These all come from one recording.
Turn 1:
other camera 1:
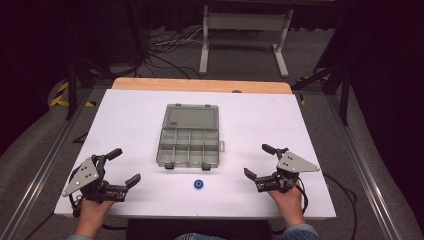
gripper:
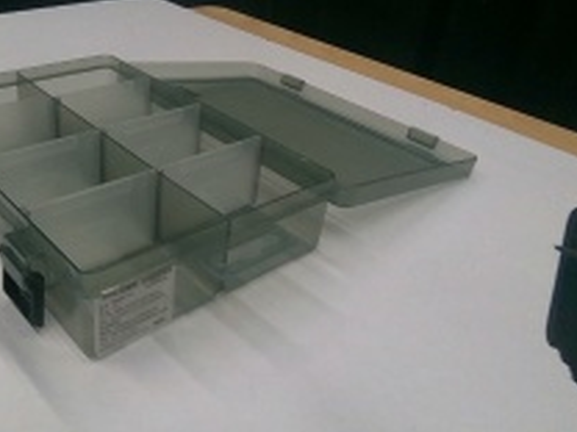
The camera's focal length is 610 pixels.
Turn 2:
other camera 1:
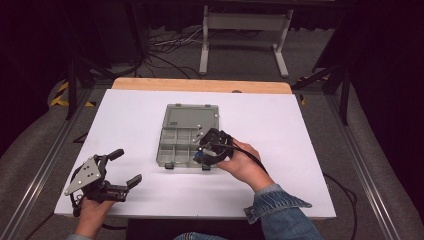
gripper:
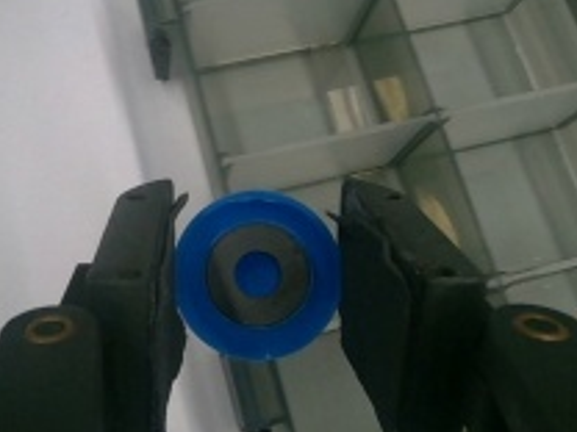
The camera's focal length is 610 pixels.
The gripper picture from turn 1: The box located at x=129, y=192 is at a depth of 0.251 m.
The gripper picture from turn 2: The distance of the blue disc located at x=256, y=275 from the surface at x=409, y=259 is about 0.023 m.
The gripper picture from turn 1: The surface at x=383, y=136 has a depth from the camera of 0.406 m.
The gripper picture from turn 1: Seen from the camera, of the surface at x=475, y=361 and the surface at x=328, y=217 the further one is the surface at x=328, y=217.
